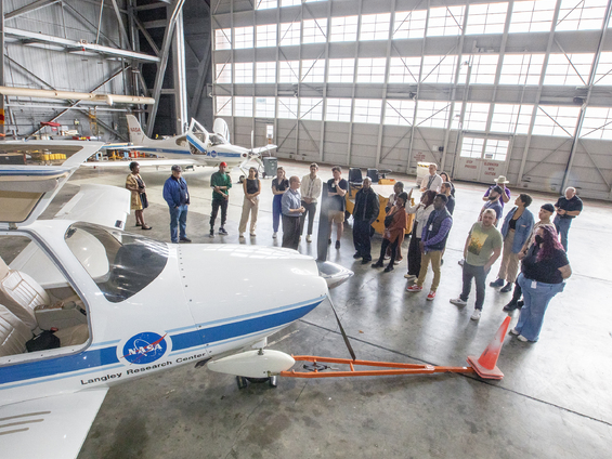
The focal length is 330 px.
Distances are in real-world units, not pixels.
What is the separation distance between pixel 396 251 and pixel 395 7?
17133mm

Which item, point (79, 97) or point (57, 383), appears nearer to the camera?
point (57, 383)

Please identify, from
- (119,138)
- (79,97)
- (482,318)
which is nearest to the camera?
(482,318)

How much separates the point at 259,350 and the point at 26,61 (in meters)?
24.0

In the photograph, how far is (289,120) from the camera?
22.7 meters

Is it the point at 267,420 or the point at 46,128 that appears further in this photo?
the point at 46,128

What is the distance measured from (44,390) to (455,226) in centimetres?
958

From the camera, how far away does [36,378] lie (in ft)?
7.80

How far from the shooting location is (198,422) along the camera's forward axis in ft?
10.5

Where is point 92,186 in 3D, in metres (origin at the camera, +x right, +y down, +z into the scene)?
(-4.37, -0.88, 6.86)

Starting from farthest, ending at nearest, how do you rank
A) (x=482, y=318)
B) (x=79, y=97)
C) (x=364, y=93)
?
(x=364, y=93) > (x=79, y=97) > (x=482, y=318)

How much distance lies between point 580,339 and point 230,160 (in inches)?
520

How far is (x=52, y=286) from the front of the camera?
3.58 meters

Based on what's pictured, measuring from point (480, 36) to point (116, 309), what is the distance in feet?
64.8

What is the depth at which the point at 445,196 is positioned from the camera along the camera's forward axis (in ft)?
16.5

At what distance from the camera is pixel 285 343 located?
4.36m

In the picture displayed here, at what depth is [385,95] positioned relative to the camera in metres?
19.1

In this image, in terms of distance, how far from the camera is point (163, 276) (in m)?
2.79

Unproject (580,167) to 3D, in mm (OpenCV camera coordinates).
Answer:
(12981, -2958, 15496)

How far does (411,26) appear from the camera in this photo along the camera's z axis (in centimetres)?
1783

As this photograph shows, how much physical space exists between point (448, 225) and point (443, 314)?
1.39 metres

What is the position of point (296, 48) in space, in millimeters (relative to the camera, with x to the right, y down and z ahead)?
(-615, -11693, 21284)
